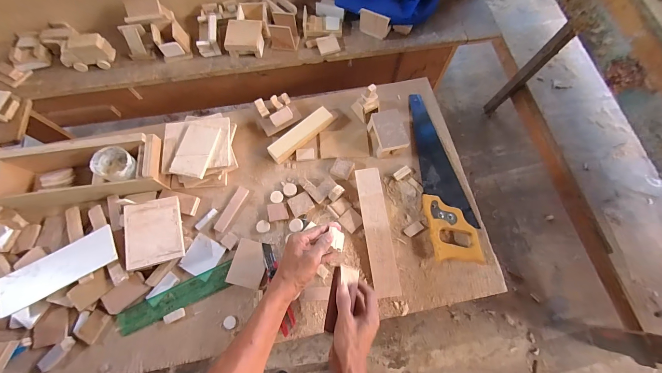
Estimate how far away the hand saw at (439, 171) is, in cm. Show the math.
Endpoints: (418, 94), (462, 260)
Actual size: about 38.0 cm
Size in pixels = sqrt((462 - 418)^2 + (260 - 94)^2) = 172 px
Focal length: about 280 px
Depth = focal length * actual size / size in pixels = 280 * 38.0 / 172 = 61.9 cm
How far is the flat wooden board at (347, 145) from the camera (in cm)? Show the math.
Endpoints: (319, 145), (368, 142)
Actual size: about 11.7 cm
Size in pixels = sqrt((368 - 319)^2 + (145 - 142)^2) = 49 px
Depth = focal length * actual size / size in pixels = 280 * 11.7 / 49 = 66.9 cm
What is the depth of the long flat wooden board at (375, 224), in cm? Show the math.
Endpoints: (367, 168), (389, 297)
Actual size: about 26.9 cm
Size in pixels = sqrt((389 - 367)^2 + (297 - 168)^2) = 131 px
Depth = focal length * actual size / size in pixels = 280 * 26.9 / 131 = 57.5 cm
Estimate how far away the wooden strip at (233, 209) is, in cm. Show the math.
Endpoints: (245, 187), (217, 231)
Actual size: about 11.3 cm
Size in pixels = sqrt((245 - 217)^2 + (231 - 187)^2) = 52 px
Depth = focal length * actual size / size in pixels = 280 * 11.3 / 52 = 60.8 cm
